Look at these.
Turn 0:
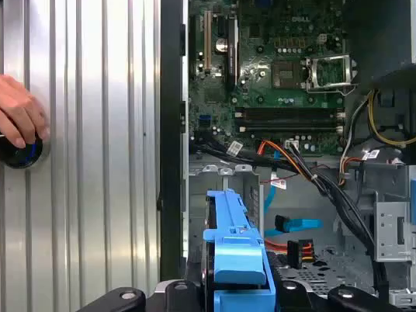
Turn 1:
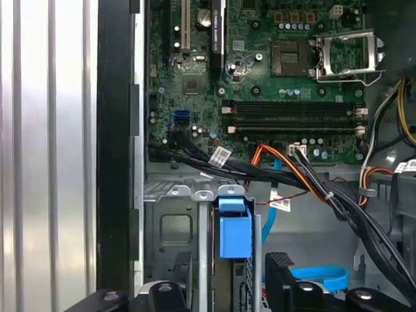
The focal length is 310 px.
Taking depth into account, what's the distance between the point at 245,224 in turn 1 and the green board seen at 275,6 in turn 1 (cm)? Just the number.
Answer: 26.2
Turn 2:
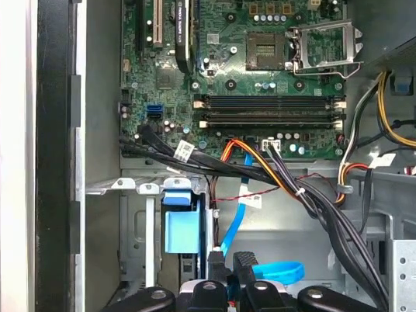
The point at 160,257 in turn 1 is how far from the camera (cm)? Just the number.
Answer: 35.4
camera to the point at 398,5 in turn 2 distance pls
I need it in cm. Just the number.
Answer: 24.7
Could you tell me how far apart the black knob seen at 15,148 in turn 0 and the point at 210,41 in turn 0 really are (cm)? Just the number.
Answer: 30.7
